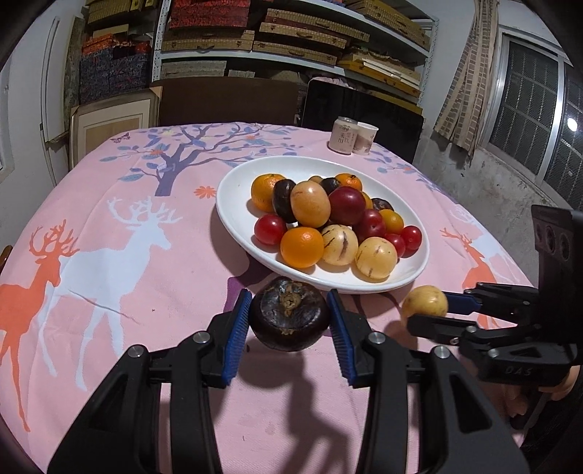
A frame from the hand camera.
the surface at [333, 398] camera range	0.124 metres
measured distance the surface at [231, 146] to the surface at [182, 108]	0.941 metres
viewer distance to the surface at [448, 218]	0.362 metres
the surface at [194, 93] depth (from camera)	1.002 metres
